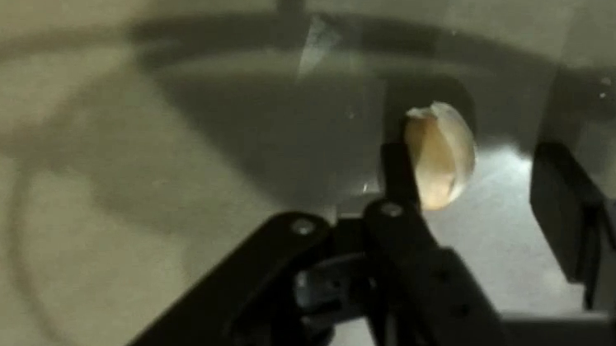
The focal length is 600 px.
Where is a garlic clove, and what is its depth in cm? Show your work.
Location: (438, 136)
Opposite edges: (430, 106), (455, 199)
Apparent size = √((455 - 430)² + (199 - 106)²) = 96 px
True size ≈ 2.7 cm
Distance from the camera = focal length × true size / apparent size = 600 × 2.7 / 96 = 16.9 cm
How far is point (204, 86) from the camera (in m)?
0.179
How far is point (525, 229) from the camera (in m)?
0.180
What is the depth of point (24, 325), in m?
0.219
